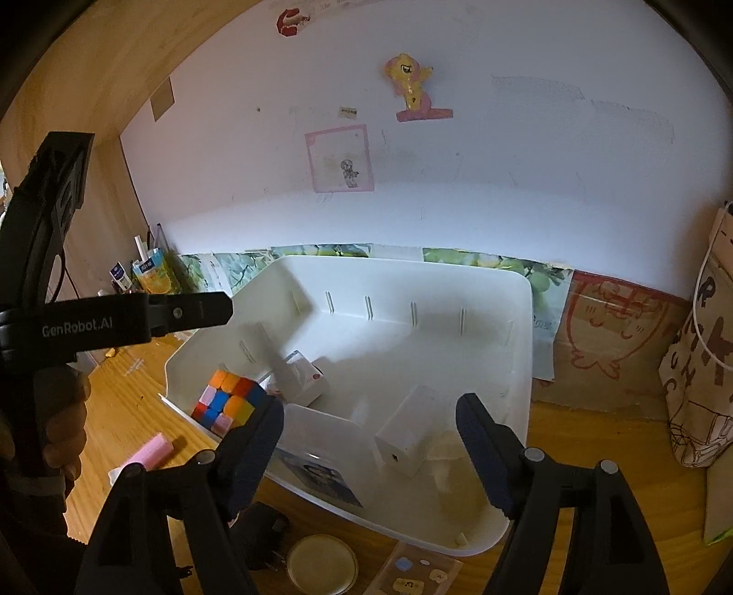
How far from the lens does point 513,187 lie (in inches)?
7.92

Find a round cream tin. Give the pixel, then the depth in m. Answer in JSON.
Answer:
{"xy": [322, 563], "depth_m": 0.144}

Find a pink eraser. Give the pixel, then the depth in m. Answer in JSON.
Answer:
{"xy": [149, 451], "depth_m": 0.219}

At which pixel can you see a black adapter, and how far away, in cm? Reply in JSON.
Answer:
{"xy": [264, 533], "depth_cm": 15.7}

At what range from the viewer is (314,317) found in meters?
0.388

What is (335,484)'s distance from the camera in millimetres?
154

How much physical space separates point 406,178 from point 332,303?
19.7 centimetres

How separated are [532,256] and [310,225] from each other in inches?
9.71

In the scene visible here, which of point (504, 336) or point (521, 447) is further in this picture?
point (504, 336)

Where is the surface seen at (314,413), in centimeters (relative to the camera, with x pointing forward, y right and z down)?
(16.4, -3.5, 5.5)

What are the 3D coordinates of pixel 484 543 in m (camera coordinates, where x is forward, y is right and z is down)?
(0.094, 0.053, 0.103)

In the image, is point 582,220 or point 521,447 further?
point 582,220

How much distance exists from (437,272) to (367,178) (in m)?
0.119

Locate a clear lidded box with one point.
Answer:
(316, 440)

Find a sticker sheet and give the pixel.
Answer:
(412, 575)

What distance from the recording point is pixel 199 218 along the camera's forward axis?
39.5 centimetres

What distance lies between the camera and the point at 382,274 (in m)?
0.315

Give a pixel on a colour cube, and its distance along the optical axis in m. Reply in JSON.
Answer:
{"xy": [227, 401], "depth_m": 0.200}

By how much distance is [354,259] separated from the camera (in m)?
0.319

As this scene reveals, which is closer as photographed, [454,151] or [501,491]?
[501,491]

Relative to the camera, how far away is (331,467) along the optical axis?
0.137 meters

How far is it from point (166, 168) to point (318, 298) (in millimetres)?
383

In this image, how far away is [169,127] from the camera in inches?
11.30
